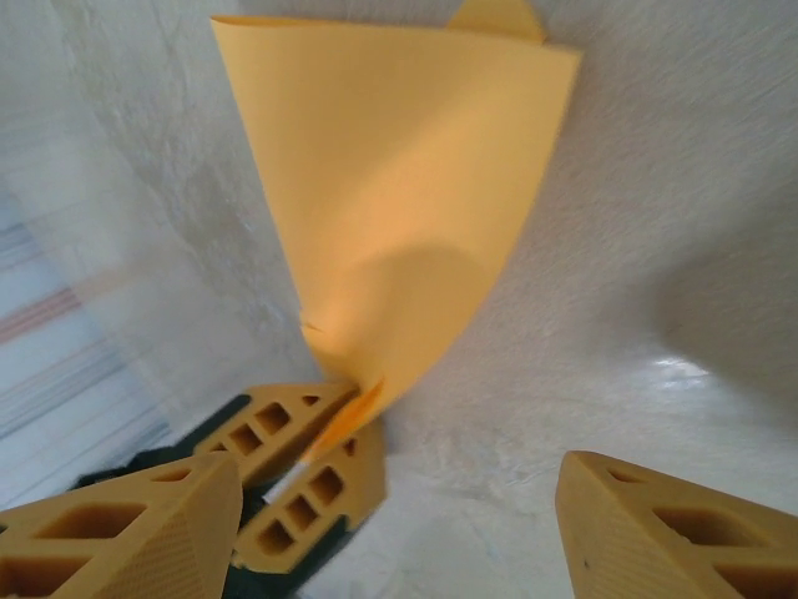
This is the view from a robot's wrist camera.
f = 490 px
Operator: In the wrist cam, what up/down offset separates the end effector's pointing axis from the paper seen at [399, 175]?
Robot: Jog 4.6 centimeters up.
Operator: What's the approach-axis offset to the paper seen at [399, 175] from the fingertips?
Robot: Around 4.6 centimeters forward.
